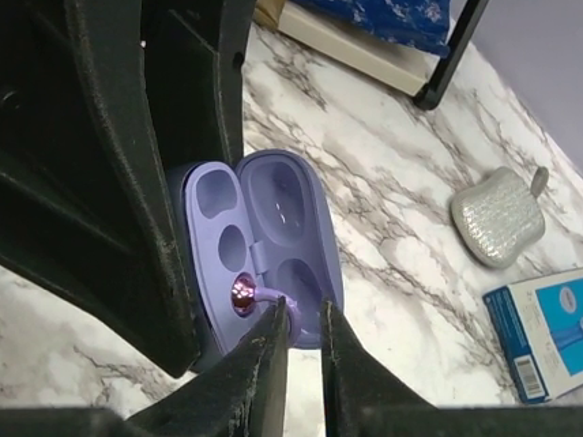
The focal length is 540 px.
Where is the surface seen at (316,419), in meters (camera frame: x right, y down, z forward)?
(0.018, 0.145, 0.377)

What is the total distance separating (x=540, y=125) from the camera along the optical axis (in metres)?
0.731

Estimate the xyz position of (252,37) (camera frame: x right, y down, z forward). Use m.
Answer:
(-0.036, -0.170, 0.516)

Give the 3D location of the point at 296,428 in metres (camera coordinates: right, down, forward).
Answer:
(0.003, 0.147, 0.368)

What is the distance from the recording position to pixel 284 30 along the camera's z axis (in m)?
0.526

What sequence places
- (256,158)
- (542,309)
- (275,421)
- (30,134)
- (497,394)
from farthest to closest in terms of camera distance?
(542,309) → (497,394) → (256,158) → (30,134) → (275,421)

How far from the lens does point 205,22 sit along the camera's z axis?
0.512 ft

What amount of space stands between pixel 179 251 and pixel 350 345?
55 millimetres

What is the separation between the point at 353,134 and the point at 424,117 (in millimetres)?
117

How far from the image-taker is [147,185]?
131 millimetres

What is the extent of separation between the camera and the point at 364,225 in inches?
19.02

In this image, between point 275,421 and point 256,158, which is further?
point 256,158

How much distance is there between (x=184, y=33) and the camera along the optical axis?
158 mm

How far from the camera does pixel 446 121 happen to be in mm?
618

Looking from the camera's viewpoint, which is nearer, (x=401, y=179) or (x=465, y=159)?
(x=401, y=179)

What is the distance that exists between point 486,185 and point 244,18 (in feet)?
1.551

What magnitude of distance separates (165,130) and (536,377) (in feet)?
1.436

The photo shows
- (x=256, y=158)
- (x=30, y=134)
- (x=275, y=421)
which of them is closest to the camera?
(x=275, y=421)

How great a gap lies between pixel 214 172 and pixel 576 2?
662mm

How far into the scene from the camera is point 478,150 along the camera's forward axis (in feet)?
2.053

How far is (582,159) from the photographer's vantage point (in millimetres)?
730

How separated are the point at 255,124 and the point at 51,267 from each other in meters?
0.339

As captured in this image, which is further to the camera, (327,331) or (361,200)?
(361,200)
